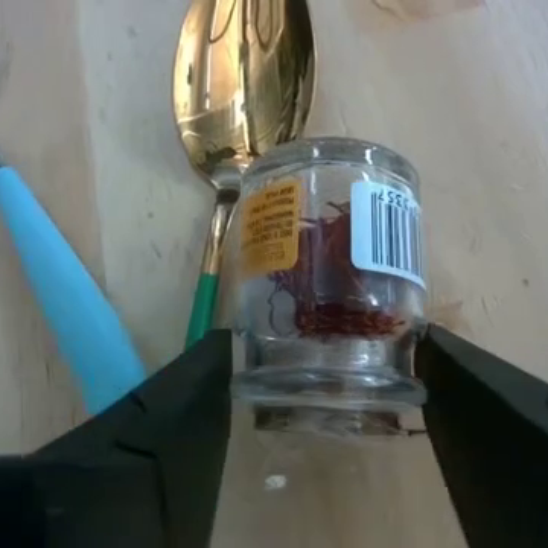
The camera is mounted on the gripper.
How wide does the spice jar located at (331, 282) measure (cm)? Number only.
4.0

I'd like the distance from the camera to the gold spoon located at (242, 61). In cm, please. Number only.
13.2

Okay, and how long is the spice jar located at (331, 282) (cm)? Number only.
5.7

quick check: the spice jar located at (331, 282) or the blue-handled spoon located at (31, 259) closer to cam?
spice jar

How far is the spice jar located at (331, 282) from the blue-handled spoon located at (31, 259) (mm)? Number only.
89

